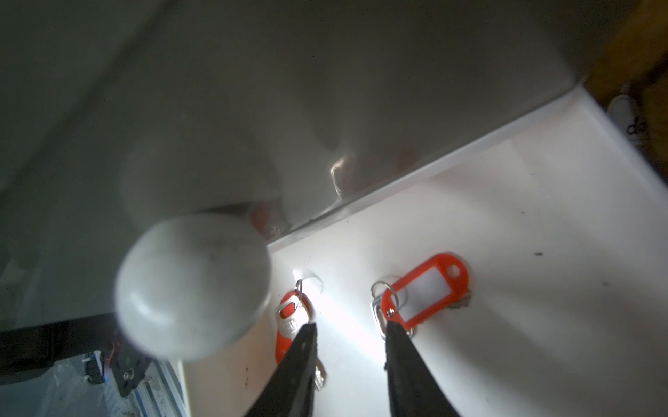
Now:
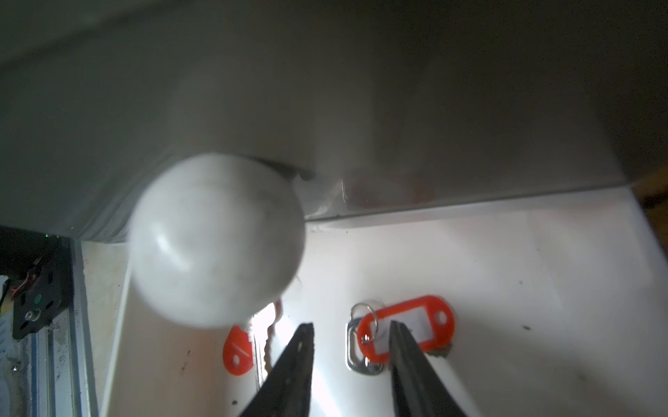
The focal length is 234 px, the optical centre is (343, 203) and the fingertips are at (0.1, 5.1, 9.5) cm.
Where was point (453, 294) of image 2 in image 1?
[461, 245]
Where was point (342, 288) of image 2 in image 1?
[358, 273]
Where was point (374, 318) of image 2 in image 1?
[392, 292]
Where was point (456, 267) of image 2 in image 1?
[456, 215]
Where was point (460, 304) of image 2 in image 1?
[470, 252]
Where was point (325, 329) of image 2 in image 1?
[354, 314]
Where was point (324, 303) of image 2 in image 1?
[347, 292]
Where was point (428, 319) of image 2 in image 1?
[442, 277]
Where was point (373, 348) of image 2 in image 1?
[400, 318]
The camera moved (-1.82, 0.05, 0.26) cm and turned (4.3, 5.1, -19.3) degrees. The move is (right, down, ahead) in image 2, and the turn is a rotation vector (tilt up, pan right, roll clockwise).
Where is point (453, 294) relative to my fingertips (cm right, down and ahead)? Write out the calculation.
In image 1: (461, 245)
Lens distortion: small
With the camera's turn undone = (461, 245) rotated by (-4.3, -5.1, 19.3) degrees = (416, 294)
Parallax in x = 416 − 453 = -37 px
Pixels from centre = 416 − 343 = 73 px
Depth = (focal length × move right − pixels from centre × move ahead) / parallax = (234 × (-1.82) − 73 × 0.26) / (-37) = (-425.88 − 18.98) / (-37) = -444.86 / (-37) = 12.0 cm
Right of the camera ≈ 5.6 cm
Down from the camera ≈ 4.4 cm
Offset = (right, down, depth) − fingertips = (5.6, 4.4, 12.0) − (0.1, 5.1, 9.5) = (5.5, -0.7, 2.5) cm
Between the fingers? no
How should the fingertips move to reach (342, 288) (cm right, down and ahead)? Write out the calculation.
In image 1: (358, 273)
Lens distortion: small
With the camera's turn undone = (358, 273) rotated by (-4.3, -5.1, 19.3) degrees = (310, 290)
Parallax in x = 310 − 342 = -32 px
Pixels from centre = 310 − 343 = -33 px
Depth = (focal length × move right − pixels from centre × move ahead) / parallax = (234 × (-1.82) − (-33) × 0.26) / (-32) = (-425.88 − (-8.58)) / (-32) = -417.3 / (-32) = 13.0 cm
Right of the camera ≈ -0.1 cm
Down from the camera ≈ 4.4 cm
Offset = (right, down, depth) − fingertips = (-0.1, 4.4, 13.0) − (0.1, 5.1, 9.5) = (-0.2, -0.7, 3.5) cm
Between the fingers? no
